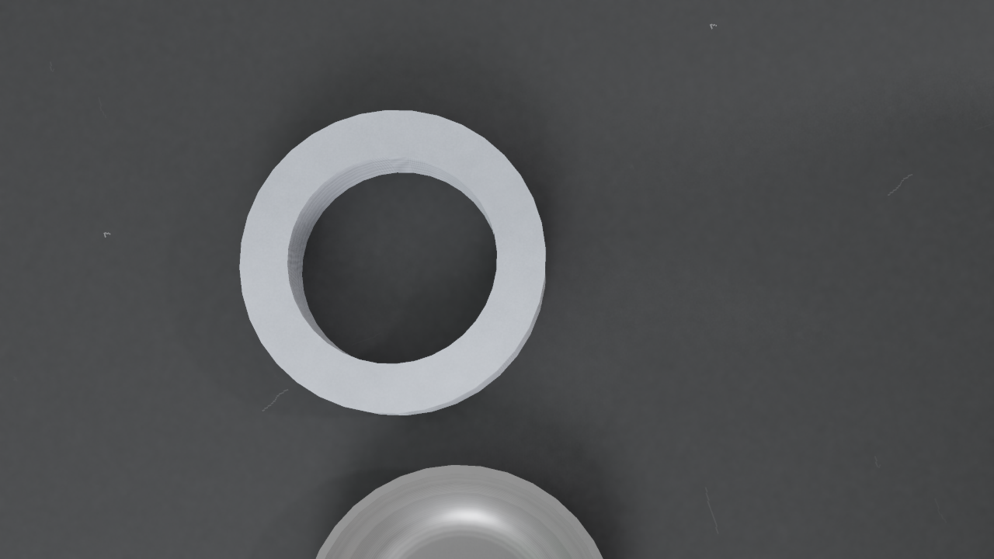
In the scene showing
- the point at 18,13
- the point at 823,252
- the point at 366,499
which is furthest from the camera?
the point at 18,13

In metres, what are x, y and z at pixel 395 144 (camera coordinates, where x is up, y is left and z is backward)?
(0.049, 0.037, -0.403)

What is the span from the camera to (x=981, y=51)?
42.3 cm

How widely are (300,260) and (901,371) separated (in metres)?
0.227

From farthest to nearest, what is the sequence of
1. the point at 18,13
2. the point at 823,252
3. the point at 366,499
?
the point at 18,13 > the point at 823,252 > the point at 366,499

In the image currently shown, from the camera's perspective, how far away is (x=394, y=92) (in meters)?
0.431

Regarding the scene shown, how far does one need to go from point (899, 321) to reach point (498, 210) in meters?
0.155

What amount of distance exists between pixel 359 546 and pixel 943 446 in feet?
0.703

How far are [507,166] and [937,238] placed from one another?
164 millimetres

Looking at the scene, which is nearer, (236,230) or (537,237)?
(537,237)

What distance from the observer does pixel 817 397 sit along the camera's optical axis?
40.6cm

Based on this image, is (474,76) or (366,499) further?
(474,76)

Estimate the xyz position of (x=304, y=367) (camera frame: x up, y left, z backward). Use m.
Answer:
(-0.031, 0.069, -0.392)

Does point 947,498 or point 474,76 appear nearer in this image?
point 947,498

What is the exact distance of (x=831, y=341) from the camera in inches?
16.08

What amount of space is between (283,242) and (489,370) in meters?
0.088

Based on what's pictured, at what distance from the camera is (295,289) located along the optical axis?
1.330 ft

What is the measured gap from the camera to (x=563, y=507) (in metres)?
0.384

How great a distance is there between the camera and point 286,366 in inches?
15.46

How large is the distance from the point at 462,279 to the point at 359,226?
4.5 cm

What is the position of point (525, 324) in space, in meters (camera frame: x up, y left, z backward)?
(-0.016, -0.010, -0.391)

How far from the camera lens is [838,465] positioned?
402mm

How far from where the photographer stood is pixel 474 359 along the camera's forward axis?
39.0 centimetres
